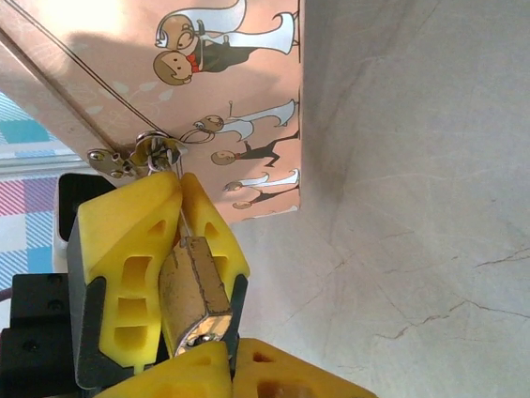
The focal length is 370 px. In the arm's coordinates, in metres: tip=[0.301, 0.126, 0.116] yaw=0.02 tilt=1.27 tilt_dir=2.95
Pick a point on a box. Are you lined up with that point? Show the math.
Box: at (70, 52)
Where the gripper would land if it went straight down: right of the picture
Error right in the picture ≈ -0.033 m
Error up in the picture ≈ 0.077 m
Picture right, in the arm's axes = (cos(yaw), sin(yaw)) = (cos(0.02), sin(0.02)) = (1.000, 0.020)
Picture up, in the arm's axes = (-sin(yaw), cos(yaw)) = (-0.020, 1.000)
Move = error right × picture right + error up × picture up = -0.033 × (1.000, 0.020) + 0.077 × (-0.020, 1.000) = (-0.035, 0.076) m
Goal = tip + move = (0.301, 0.126) + (-0.035, 0.076) = (0.266, 0.202) m
Distance to move = √((-0.035)² + 0.076²) = 0.084 m
Lined up (within 0.02 m)? 0.084 ≥ 0.02, so no
